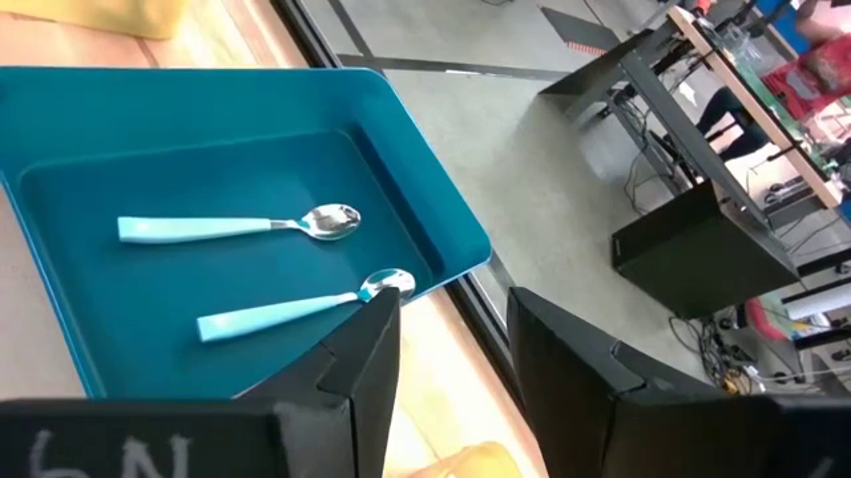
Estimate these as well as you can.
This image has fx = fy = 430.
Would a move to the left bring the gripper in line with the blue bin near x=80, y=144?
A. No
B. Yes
B.
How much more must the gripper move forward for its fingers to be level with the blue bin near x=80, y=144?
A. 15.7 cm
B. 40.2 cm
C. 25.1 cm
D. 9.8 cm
A.
